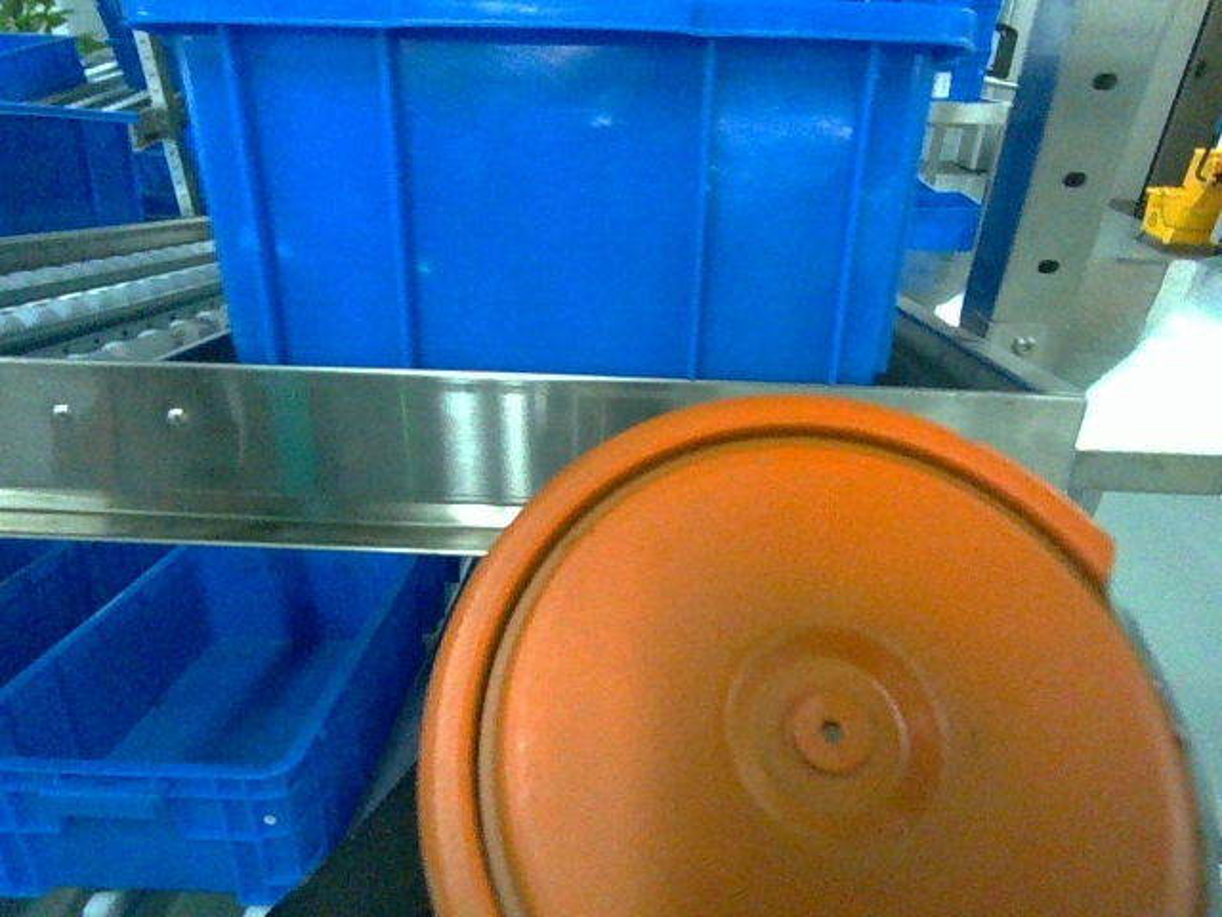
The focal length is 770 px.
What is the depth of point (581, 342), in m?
0.373
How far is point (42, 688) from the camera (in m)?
0.783
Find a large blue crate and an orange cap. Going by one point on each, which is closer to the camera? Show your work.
Large blue crate: at (552, 191), depth ≈ 34.5 cm
Orange cap: at (823, 688), depth ≈ 13.5 cm
Depths: 13.5 < 34.5
Closer: orange cap
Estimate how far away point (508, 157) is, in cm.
34.0
